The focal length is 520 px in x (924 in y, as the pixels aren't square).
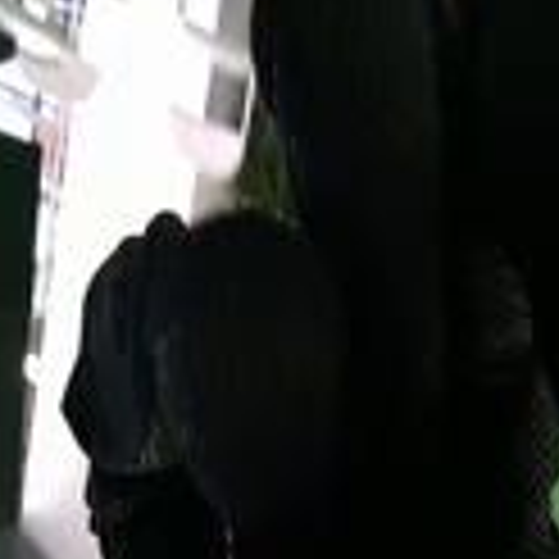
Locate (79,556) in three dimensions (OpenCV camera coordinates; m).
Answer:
(-1.161, 0.924, 3.184)

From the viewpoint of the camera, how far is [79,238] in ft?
10.09

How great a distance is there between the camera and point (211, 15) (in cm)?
275.4

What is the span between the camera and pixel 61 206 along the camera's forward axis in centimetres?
313.3

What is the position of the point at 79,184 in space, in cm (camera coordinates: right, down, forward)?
(-110.1, -29.7, 307.8)

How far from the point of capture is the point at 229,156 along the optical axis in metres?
2.66

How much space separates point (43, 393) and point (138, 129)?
117.4 centimetres

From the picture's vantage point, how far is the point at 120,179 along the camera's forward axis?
9.688 ft

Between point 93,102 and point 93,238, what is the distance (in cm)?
42.6

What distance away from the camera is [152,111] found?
2.86m

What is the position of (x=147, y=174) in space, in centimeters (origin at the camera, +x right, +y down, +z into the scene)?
(-68.4, -30.9, 287.0)

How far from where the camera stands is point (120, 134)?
9.707 ft

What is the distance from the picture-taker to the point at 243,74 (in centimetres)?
264.2

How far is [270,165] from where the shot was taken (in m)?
2.78
